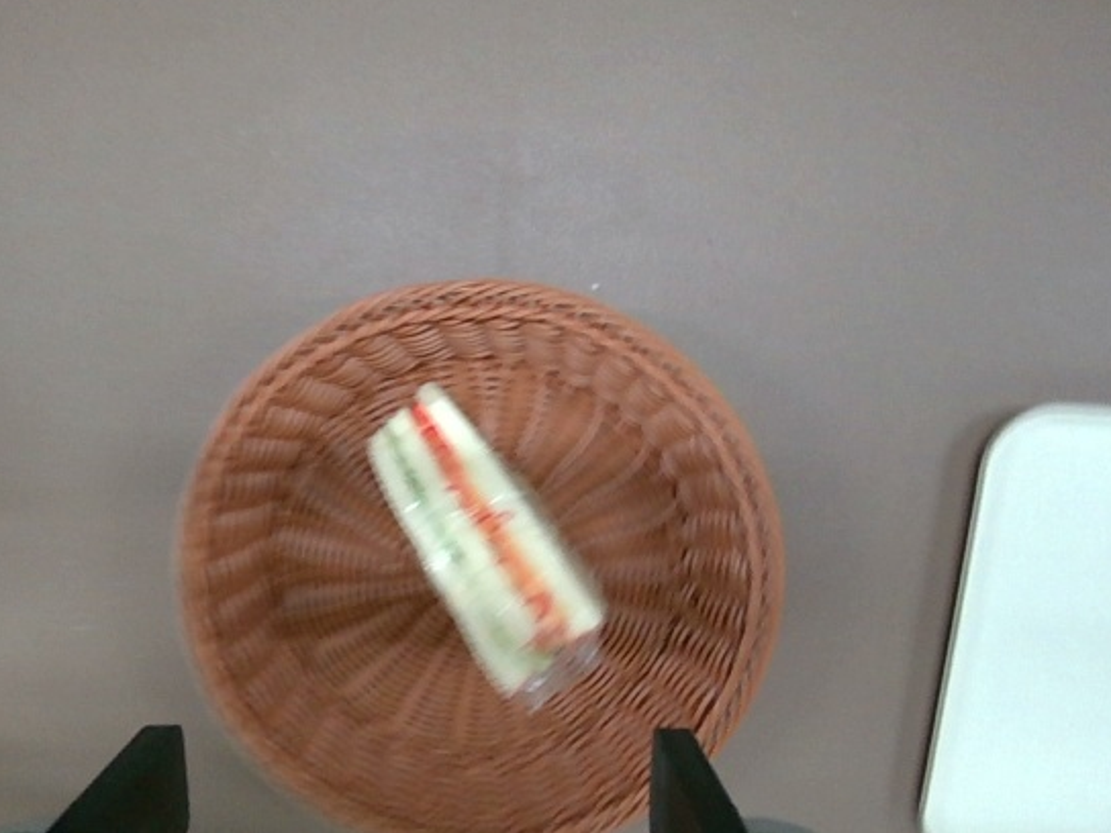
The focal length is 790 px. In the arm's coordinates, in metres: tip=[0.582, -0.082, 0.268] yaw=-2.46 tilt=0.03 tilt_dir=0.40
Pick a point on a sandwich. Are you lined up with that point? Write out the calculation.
Sandwich: at (480, 544)
Spot straight below the gripper: (465, 547)
Error right in the picture ≈ 0.007 m
Error up in the picture ≈ 0.002 m
Picture right, in the arm's axes = (cos(yaw), sin(yaw)) = (cos(-2.46), sin(-2.46)) = (-0.777, -0.630)
Picture up, in the arm's axes = (-sin(yaw), cos(yaw)) = (0.630, -0.777)
Move = error right × picture right + error up × picture up = 0.007 × (-0.777, -0.630) + 0.002 × (0.630, -0.777) = (-0.004, -0.006) m
New position = tip + move = (0.582, -0.082) + (-0.004, -0.006) = (0.578, -0.088) m
Length of the move = √((-0.004)² + (-0.006)²) = 0.007 m
Lined up (within 0.02 m)? 0.007 < 0.02, so yes
